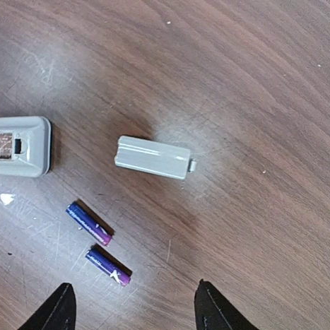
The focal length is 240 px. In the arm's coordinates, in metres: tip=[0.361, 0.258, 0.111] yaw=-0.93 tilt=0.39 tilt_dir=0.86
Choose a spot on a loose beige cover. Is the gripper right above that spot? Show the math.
Loose beige cover: pixel (154, 157)
Where the gripper would land: (145, 231)
Gap right in the picture ≈ 0.007 m
Gap up in the picture ≈ 0.060 m
Picture right, in the arm's axes = (cos(yaw), sin(yaw)) = (cos(-0.93), sin(-0.93)) = (0.598, -0.802)
Picture up, in the arm's axes = (-sin(yaw), cos(yaw)) = (0.802, 0.598)
Move = gap right × picture right + gap up × picture up = 0.007 × (0.598, -0.802) + 0.060 × (0.802, 0.598) = (0.052, 0.030) m
Goal = tip + move = (0.361, 0.258) + (0.052, 0.030) = (0.413, 0.288) m
Length of the move = √(0.052² + 0.030²) = 0.060 m
Lined up (within 0.02 m)? 0.060 ≥ 0.02, so no
